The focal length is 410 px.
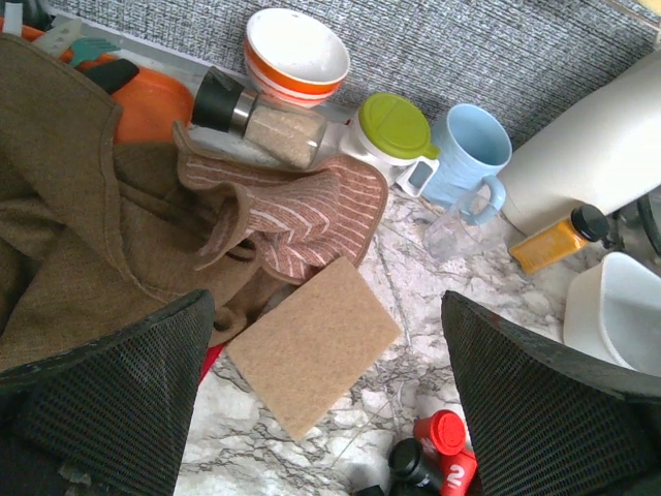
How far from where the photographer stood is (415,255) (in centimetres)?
46.7

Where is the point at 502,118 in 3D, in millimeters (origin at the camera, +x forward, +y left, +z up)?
(583, -250, 190)

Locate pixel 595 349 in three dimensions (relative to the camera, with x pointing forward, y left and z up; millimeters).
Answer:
(447, -297, -112)

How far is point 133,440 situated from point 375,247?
0.375m

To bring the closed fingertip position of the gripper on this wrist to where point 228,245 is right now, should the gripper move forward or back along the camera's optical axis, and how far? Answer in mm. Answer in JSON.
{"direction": "forward", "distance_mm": 105}

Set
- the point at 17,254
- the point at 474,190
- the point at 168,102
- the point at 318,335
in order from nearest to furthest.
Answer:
the point at 17,254
the point at 318,335
the point at 168,102
the point at 474,190

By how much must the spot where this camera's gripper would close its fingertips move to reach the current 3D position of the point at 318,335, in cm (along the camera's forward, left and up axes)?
(21.5, 0.4, -5.9)

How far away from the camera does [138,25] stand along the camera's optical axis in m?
0.458

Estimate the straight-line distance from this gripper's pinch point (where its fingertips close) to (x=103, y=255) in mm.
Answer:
190

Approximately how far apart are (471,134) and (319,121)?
0.643 feet

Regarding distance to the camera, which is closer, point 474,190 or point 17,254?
point 17,254

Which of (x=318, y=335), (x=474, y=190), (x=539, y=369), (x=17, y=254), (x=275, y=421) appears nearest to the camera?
(x=539, y=369)

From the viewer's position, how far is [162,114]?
0.413 meters

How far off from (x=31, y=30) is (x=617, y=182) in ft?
2.090

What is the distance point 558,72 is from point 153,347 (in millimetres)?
593

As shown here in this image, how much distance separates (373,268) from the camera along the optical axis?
43.9 centimetres

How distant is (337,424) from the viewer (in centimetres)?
35.5

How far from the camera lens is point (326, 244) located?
0.413 m

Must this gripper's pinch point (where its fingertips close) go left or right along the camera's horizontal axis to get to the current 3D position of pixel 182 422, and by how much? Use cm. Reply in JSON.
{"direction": "left", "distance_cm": 3.8}

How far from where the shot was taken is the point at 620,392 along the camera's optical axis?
0.060 meters

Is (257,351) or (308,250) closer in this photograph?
(257,351)

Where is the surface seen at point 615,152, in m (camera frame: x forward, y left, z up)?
(0.431, -0.307, 0.105)

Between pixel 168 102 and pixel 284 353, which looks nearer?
pixel 284 353

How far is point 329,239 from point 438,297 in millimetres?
141

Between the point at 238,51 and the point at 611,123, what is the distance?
430mm

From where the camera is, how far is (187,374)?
0.122m

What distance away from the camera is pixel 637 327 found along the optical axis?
555mm
